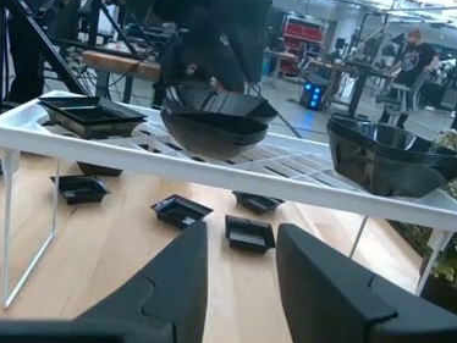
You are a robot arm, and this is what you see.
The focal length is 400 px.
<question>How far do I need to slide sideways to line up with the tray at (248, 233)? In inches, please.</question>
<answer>1.7 inches right</answer>
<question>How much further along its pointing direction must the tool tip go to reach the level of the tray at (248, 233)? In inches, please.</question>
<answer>13.8 inches</answer>
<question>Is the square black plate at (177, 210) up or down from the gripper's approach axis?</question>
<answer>down</answer>
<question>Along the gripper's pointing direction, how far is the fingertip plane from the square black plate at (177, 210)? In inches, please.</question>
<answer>14.8 inches</answer>
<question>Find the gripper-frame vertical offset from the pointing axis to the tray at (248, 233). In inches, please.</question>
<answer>6.9 inches down</answer>
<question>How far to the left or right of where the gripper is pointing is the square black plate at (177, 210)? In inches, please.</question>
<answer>1.8 inches left</answer>
